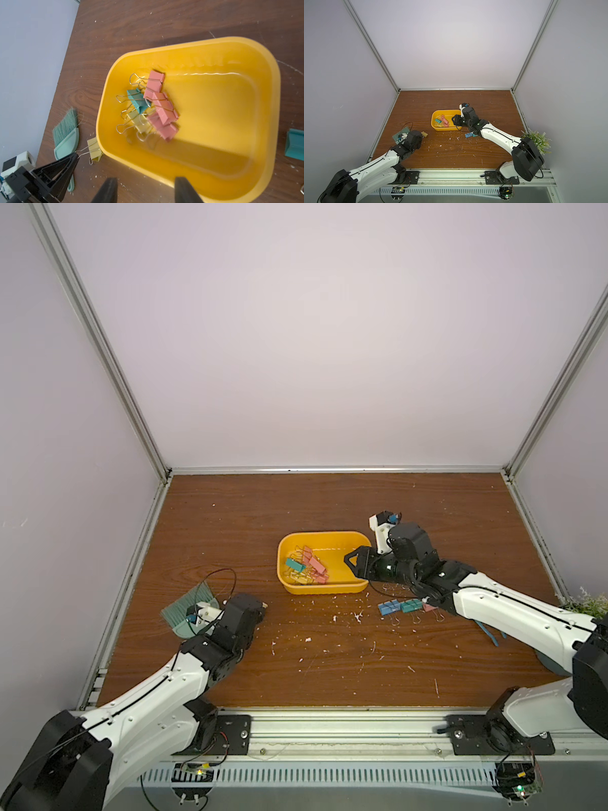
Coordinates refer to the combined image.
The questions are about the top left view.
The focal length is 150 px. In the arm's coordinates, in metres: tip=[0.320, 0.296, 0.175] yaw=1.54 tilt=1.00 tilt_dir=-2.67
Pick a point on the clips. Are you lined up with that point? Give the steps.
Clips: at (137, 100)
Going straight down, the gripper lands at: (202, 175)
Gap right in the picture ≈ -0.104 m
Gap up in the picture ≈ 0.118 m
Picture right, in the arm's axes = (cos(yaw), sin(yaw)) = (cos(1.54), sin(1.54)) = (0.031, 1.000)
Picture up, in the arm's axes = (-sin(yaw), cos(yaw)) = (-1.000, 0.031)
Move = gap right × picture right + gap up × picture up = -0.104 × (0.031, 1.000) + 0.118 × (-1.000, 0.031) = (-0.121, -0.100) m
Goal = tip + move = (0.320, 0.296) + (-0.121, -0.100) = (0.199, 0.196) m
Distance to move = √((-0.121)² + (-0.100)²) = 0.157 m
Lined up (within 0.02 m)? 0.157 ≥ 0.02, so no
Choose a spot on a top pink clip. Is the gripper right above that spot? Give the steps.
Top pink clip: at (165, 106)
Going straight down, the gripper lands at: (202, 175)
Gap right in the picture ≈ -0.046 m
Gap up in the picture ≈ 0.097 m
Picture right, in the arm's axes = (cos(yaw), sin(yaw)) = (cos(1.54), sin(1.54)) = (0.031, 1.000)
Picture up, in the arm's axes = (-sin(yaw), cos(yaw)) = (-1.000, 0.031)
Move = gap right × picture right + gap up × picture up = -0.046 × (0.031, 1.000) + 0.097 × (-1.000, 0.031) = (-0.098, -0.043) m
Goal = tip + move = (0.320, 0.296) + (-0.098, -0.043) = (0.222, 0.253) m
Distance to move = √((-0.098)² + (-0.043)²) = 0.107 m
Lined up (within 0.02 m)? 0.107 ≥ 0.02, so no
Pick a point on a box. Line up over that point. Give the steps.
Box: at (277, 95)
Going straight down, the gripper lands at: (202, 175)
Gap right in the picture ≈ 0.088 m
Gap up in the picture ≈ 0.068 m
Picture right, in the arm's axes = (cos(yaw), sin(yaw)) = (cos(1.54), sin(1.54)) = (0.031, 1.000)
Picture up, in the arm's axes = (-sin(yaw), cos(yaw)) = (-1.000, 0.031)
Move = gap right × picture right + gap up × picture up = 0.088 × (0.031, 1.000) + 0.068 × (-1.000, 0.031) = (-0.065, 0.090) m
Goal = tip + move = (0.320, 0.296) + (-0.065, 0.090) = (0.255, 0.386) m
Distance to move = √((-0.065)² + 0.090²) = 0.111 m
Lined up to begin with (within 0.02 m)? 0.111 ≥ 0.02, so no
